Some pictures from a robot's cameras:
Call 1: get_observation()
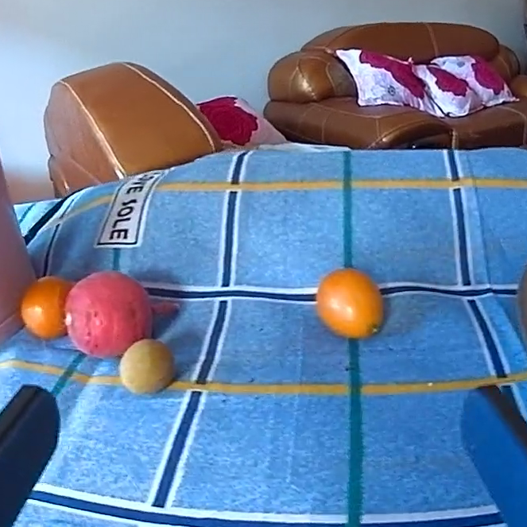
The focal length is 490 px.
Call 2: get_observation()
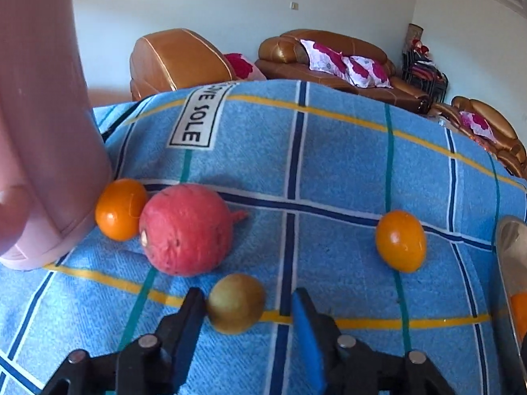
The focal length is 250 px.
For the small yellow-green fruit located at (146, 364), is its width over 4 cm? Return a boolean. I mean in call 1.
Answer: False
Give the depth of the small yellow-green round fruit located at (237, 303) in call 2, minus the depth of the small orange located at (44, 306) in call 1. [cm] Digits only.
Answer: -17.1
